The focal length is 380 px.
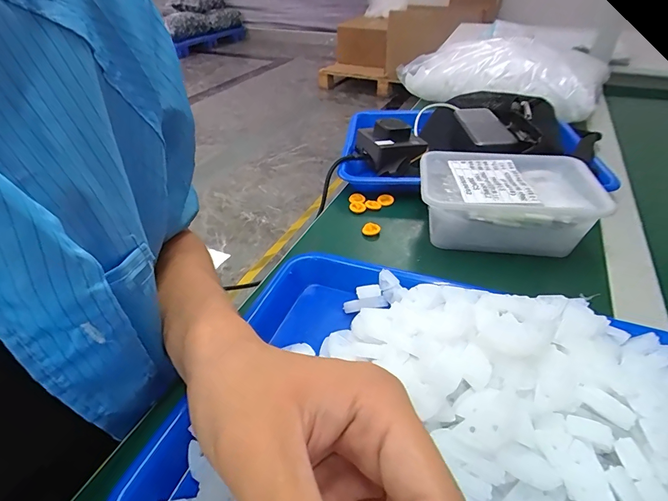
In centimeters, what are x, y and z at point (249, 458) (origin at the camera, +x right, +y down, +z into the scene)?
(-2.5, 6.2, 11.4)

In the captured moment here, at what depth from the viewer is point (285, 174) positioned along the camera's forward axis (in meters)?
1.95

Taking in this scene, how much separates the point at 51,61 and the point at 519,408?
10.97 inches

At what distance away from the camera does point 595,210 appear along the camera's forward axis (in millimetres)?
336

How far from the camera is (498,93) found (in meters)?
0.61

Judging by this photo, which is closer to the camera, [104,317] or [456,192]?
[104,317]

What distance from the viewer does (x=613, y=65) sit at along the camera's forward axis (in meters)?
0.77

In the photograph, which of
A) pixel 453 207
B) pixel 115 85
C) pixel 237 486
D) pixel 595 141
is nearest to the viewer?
pixel 237 486

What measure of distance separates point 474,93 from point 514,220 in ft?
1.20

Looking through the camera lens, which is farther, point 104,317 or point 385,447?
point 104,317

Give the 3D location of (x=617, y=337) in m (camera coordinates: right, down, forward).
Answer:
(0.195, 0.060, 0.262)

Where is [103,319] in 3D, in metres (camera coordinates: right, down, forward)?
(-0.103, 0.031, 0.171)

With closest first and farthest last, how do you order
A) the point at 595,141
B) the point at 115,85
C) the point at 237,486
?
1. the point at 237,486
2. the point at 115,85
3. the point at 595,141

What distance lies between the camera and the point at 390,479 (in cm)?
11.9

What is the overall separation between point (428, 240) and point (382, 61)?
2.48 metres

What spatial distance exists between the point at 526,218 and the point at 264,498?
0.33 meters

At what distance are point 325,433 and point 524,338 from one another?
14.7cm

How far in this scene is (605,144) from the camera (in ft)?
1.84

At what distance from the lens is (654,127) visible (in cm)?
85.3

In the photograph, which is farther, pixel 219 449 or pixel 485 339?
pixel 485 339

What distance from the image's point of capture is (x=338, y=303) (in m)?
0.35

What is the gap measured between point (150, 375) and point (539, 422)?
0.23m

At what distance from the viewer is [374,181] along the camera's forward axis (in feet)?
1.52
